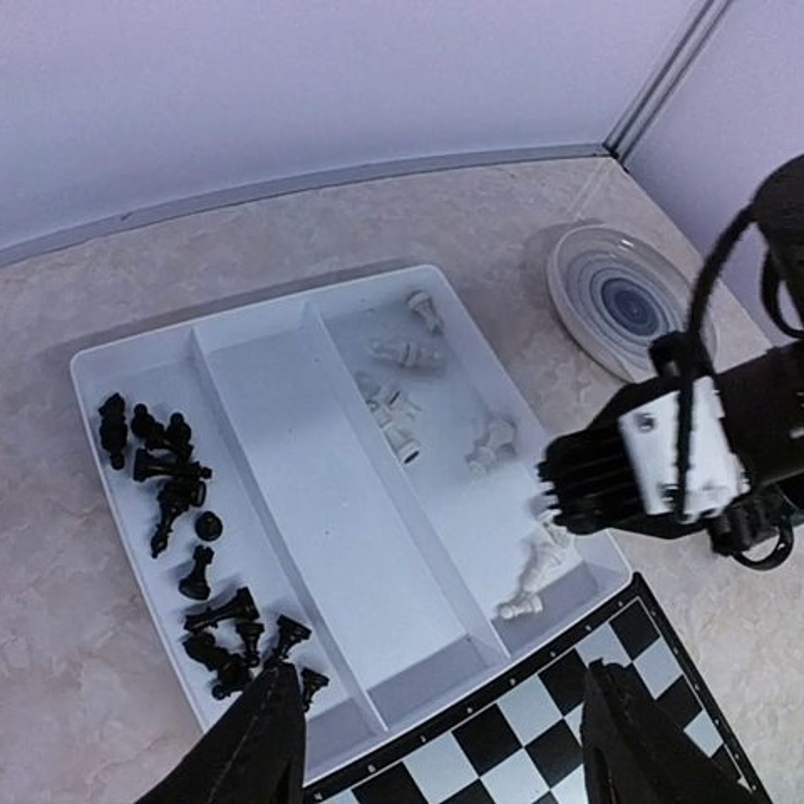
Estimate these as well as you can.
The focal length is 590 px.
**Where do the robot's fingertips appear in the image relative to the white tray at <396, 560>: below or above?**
below

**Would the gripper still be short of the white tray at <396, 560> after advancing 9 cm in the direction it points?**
yes

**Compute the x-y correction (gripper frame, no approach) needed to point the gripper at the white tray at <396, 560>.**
left by 2.3 cm, down by 14.8 cm

